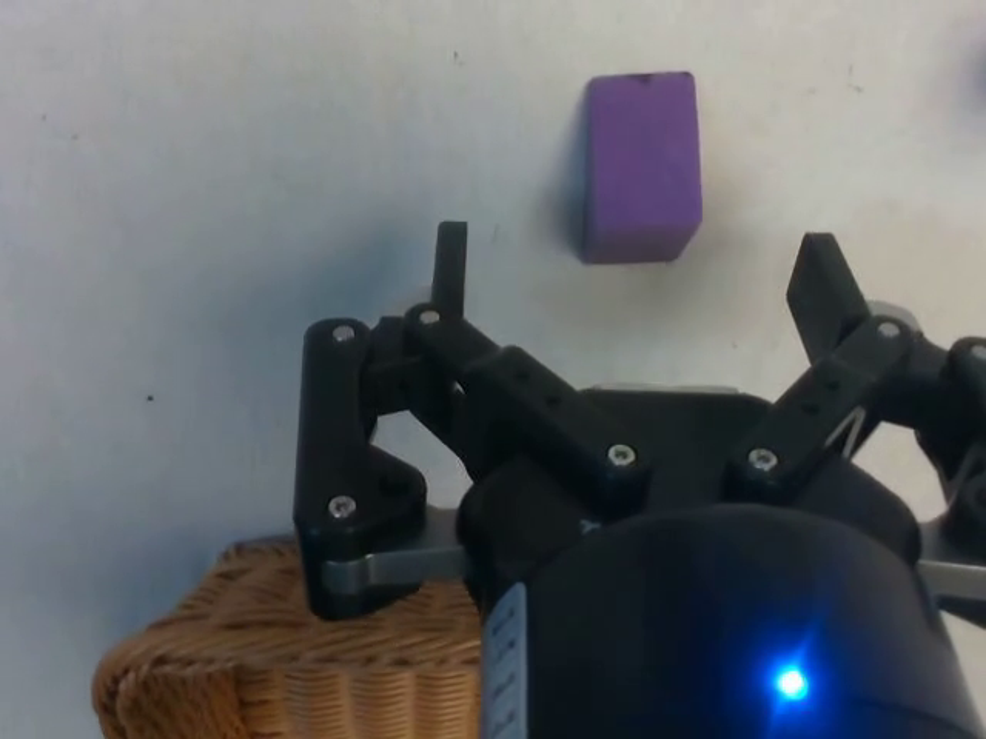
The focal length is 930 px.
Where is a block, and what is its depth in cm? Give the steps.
Position in the image: (644, 162)
Edge pixels: (642, 74), (642, 260)
Size in pixels = 260 - 74 = 186 px
Physical size ~ 5.3 cm
Distance = focal length * physical size / size in pixels = 930 * 5.3 / 186 = 26.5 cm
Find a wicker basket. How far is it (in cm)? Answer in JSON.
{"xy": [409, 688], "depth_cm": 40.2}
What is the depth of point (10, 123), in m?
0.260
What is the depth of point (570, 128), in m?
0.263
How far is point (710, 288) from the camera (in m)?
0.297
